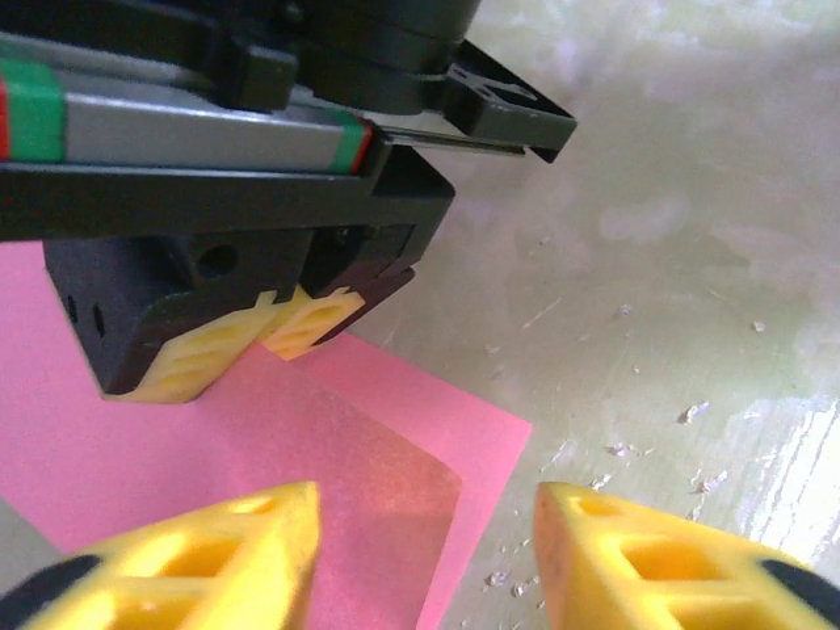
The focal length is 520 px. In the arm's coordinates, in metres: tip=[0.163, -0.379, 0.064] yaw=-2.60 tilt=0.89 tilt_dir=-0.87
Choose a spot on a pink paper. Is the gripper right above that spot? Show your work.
Pink paper: at (95, 469)
Spot straight below the gripper: (459, 486)
Gap right in the picture ≈ -0.119 m
Gap up in the picture ≈ 0.004 m
Picture right, in the arm's axes = (cos(yaw), sin(yaw)) = (cos(-2.60), sin(-2.60)) = (-0.857, -0.516)
Picture up, in the arm's axes = (-sin(yaw), cos(yaw)) = (0.516, -0.857)
Move = gap right × picture right + gap up × picture up = -0.119 × (-0.857, -0.516) + 0.004 × (0.516, -0.857) = (0.104, 0.058) m
Target = tip + move = (0.163, -0.379) + (0.104, 0.058) = (0.267, -0.321) m
Length of the move = √(0.104² + 0.058²) = 0.119 m
Lined up (within 0.02 m)? 0.119 ≥ 0.02, so no
